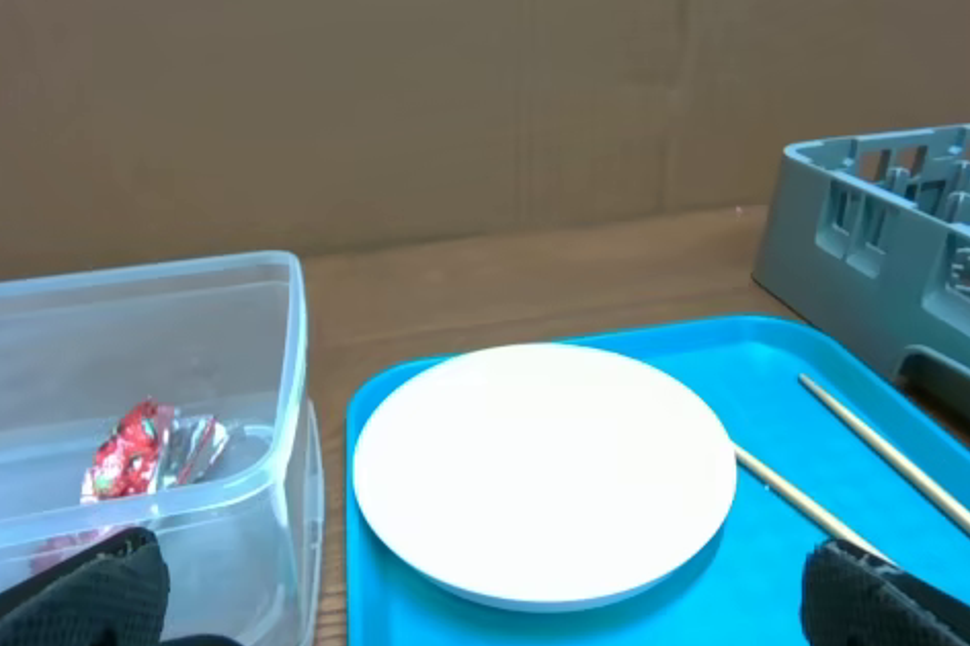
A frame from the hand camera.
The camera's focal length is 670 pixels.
Measured left/right from the fingertips, the pale plate at pixel (548, 462) sits 0.031 m to the right.
The camera is separated from the pale plate at pixel (548, 462) by 0.345 m.
